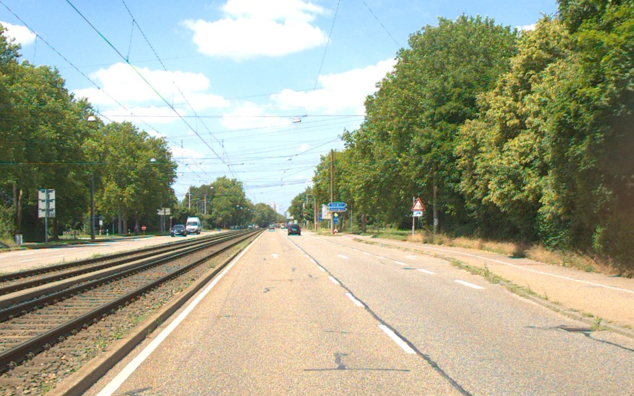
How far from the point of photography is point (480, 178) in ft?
147

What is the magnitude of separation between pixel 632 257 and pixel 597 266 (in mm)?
3020

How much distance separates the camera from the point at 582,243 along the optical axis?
30883mm

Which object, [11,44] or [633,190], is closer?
[633,190]

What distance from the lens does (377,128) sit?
74560 millimetres

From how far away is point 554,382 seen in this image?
888 centimetres

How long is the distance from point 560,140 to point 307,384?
2105cm

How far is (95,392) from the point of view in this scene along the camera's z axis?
7905mm

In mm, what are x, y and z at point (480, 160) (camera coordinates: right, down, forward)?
(8411, -1821, 43532)

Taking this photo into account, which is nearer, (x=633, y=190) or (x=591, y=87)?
(x=591, y=87)

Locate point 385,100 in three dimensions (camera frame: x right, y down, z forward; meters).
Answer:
(6.13, -8.22, 75.09)

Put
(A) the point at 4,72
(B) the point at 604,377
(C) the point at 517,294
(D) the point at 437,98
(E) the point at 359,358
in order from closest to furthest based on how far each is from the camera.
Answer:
(B) the point at 604,377 → (E) the point at 359,358 → (C) the point at 517,294 → (D) the point at 437,98 → (A) the point at 4,72

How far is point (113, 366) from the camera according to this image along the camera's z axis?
8935 millimetres

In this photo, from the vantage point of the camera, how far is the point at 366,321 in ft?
46.9

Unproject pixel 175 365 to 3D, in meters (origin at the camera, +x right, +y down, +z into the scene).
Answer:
(-1.63, 1.84, 9.58)

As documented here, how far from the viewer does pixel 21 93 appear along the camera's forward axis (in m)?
64.9

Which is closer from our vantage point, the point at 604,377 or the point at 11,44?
the point at 604,377

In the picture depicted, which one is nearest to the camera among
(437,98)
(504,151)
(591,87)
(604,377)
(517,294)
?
(604,377)

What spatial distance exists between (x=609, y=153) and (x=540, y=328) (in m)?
10.6

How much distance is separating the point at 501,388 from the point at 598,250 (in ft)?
73.3

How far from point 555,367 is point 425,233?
60706mm

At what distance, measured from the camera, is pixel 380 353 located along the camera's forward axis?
10.7 m

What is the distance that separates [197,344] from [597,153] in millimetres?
15241
